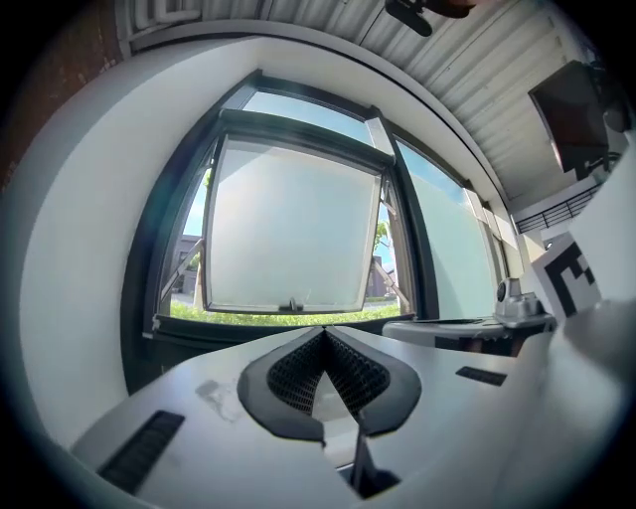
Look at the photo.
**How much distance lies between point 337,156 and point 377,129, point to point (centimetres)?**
Around 52.0 centimetres, point to point.

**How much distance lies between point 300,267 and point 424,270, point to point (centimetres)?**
Around 53.8 centimetres, point to point.

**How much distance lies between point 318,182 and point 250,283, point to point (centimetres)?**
Around 57.6 centimetres, point to point.

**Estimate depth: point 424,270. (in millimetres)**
The depth is 513 millimetres.

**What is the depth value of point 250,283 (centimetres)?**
Close to 64.3 centimetres.

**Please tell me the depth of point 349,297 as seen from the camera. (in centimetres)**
Close to 82.0 centimetres.

